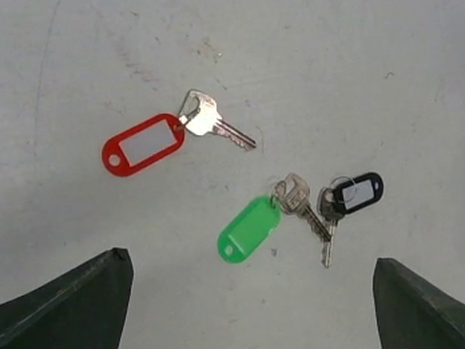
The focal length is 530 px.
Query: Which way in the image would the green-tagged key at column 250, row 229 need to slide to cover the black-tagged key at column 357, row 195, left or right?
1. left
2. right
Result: 2.
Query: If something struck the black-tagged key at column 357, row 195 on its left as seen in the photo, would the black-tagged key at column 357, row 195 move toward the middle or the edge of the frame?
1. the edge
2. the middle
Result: 1.
